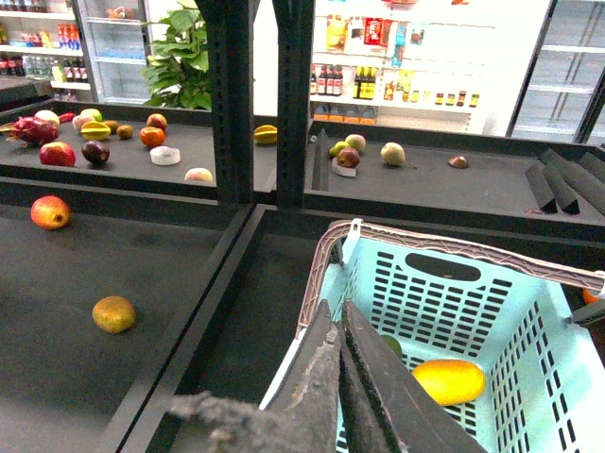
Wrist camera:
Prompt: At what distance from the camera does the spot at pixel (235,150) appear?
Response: About 87.3 cm.

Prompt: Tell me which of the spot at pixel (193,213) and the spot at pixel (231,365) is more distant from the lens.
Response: The more distant is the spot at pixel (193,213).

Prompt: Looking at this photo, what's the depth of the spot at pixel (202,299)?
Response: That's 63.4 cm.

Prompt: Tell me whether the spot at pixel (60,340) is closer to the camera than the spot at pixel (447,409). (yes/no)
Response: No

